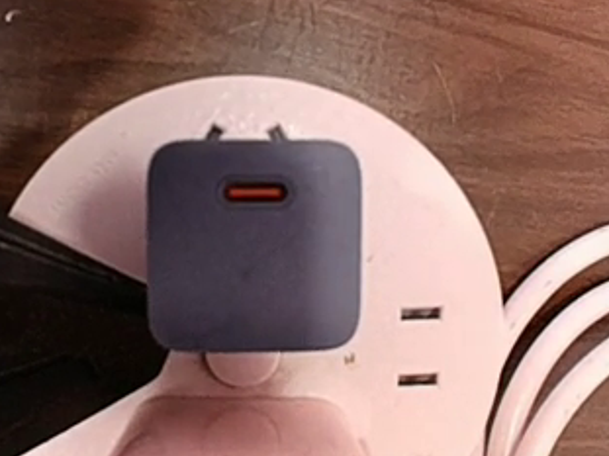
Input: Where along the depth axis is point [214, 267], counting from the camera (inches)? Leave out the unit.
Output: 3.4
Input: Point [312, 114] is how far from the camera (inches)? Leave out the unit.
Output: 4.8
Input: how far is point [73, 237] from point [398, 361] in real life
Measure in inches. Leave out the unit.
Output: 2.5
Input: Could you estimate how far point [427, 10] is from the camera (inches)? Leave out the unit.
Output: 6.0
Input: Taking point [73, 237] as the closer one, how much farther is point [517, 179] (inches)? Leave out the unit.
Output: 1.6
